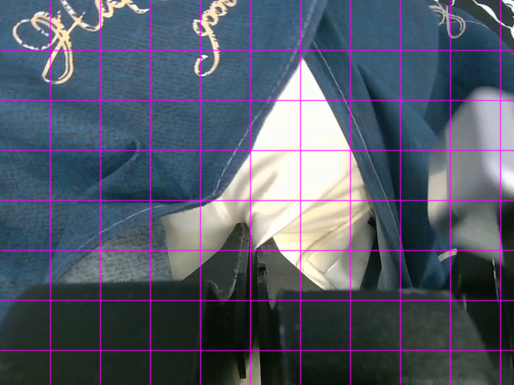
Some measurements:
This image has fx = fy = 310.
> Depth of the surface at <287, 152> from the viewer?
Approx. 16.4 cm
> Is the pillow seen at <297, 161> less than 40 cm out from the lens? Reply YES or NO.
YES
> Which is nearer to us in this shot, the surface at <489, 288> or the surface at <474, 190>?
The surface at <474, 190>
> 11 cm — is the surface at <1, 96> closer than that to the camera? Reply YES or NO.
NO
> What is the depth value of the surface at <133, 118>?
Approx. 16.3 cm
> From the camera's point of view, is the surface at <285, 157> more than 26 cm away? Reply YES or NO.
NO
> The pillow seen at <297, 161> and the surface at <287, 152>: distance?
Approx. 0.7 cm
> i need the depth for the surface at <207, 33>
Approx. 17.7 cm
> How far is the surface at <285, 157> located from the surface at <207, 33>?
Approx. 8.5 cm
